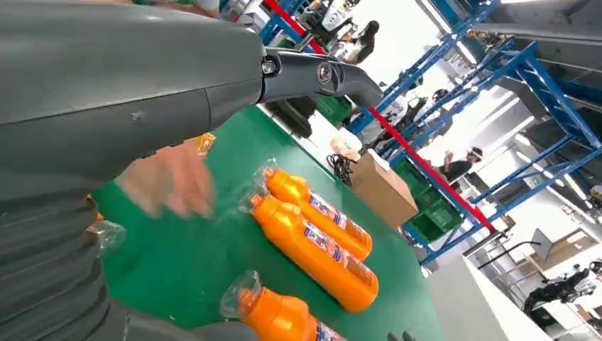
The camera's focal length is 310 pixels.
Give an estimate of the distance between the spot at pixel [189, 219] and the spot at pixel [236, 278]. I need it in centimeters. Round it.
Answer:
10 cm.
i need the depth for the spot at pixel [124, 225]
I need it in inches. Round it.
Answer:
13 in.
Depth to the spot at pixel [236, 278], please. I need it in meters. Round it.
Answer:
0.39 m.
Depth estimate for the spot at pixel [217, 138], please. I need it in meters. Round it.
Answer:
0.59 m.
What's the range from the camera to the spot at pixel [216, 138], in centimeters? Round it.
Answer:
59 cm.
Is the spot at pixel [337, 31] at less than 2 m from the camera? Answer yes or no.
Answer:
No.
